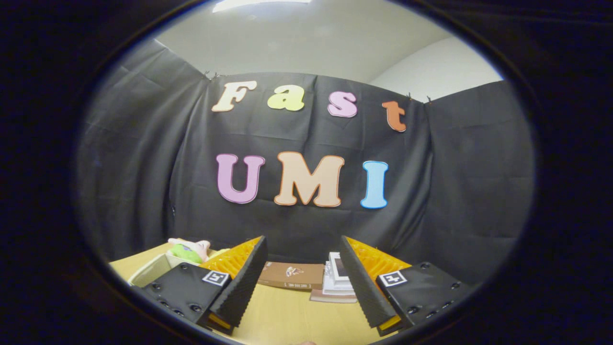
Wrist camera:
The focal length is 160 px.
**Question:** Work out how far the spot at pixel (211,99) is from the camera's viewpoint. I need it in m. Digits only.
**Answer:** 0.86

**Question:** Work out how far the spot at pixel (192,96) is from the camera's viewpoint. I need it in m. Digits only.
**Answer:** 0.77

**Question:** Work out how far the spot at pixel (344,110) is from the camera's viewpoint. I need it in m. Digits only.
**Answer:** 0.90

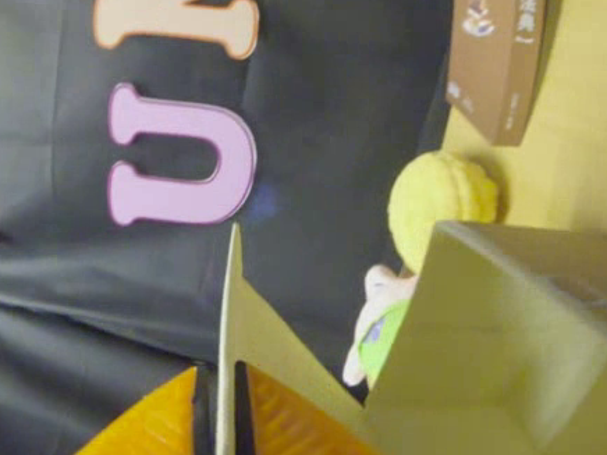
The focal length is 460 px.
**Question:** Work out how far the spot at pixel (191,214) is from the camera's viewpoint. I need it in m. Digits only.
**Answer:** 0.90

**Question:** Work out how far the spot at pixel (604,237) is from the camera's viewpoint. I need it in m. Digits only.
**Answer:** 0.33

**Question:** Work out how far the spot at pixel (41,298) is from the camera's viewpoint. I need it in m. Digits only.
**Answer:** 0.98

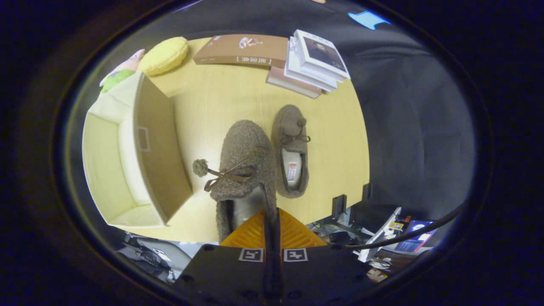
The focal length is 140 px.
**Question:** Work out how far the spot at pixel (295,136) is from the camera's viewpoint. I need it in m. Digits only.
**Answer:** 0.28

**Question:** Work out how far the spot at pixel (333,131) is from the camera's viewpoint. I need it in m. Digits only.
**Answer:** 0.41

**Question:** Work out how far the spot at pixel (380,109) is from the camera's viewpoint. I need it in m. Digits only.
**Answer:** 0.63

